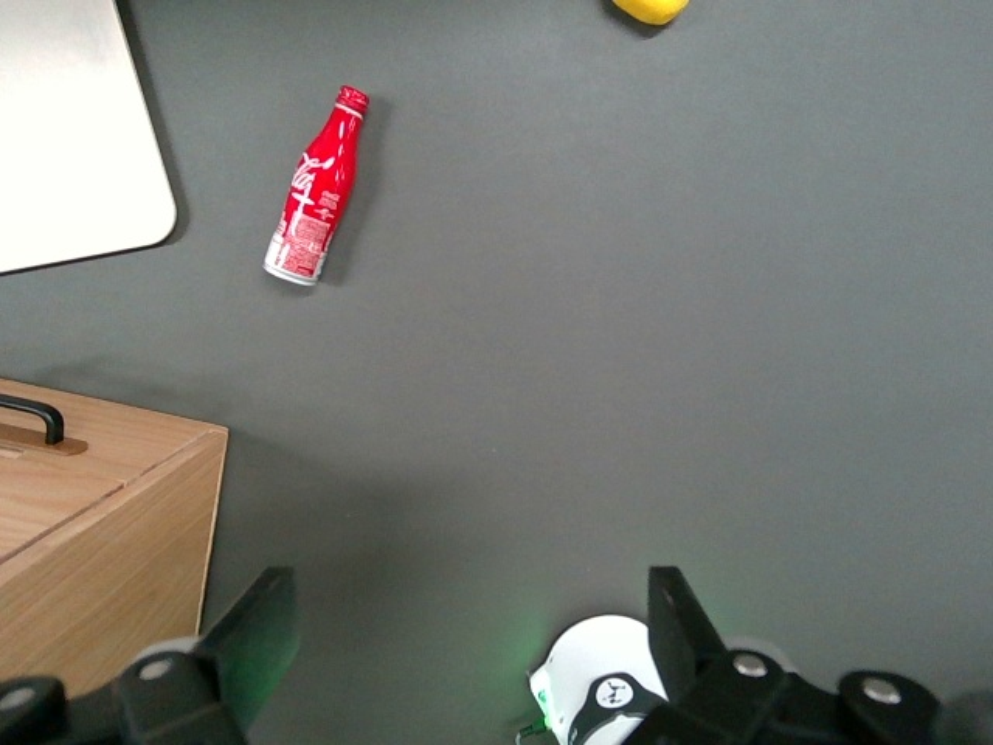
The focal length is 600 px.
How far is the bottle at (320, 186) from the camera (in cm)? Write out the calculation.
Physical size ≈ 19.1 cm
Opposite edges: (288, 280), (355, 89)
Size in pixels = √((355 − 288)² + (280 − 89)²) = 202 px
Depth = focal length × physical size / size in pixels = 600 × 19.1 / 202 = 56.7 cm
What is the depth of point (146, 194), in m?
0.59
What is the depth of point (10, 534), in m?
0.38
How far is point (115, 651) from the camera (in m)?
0.49
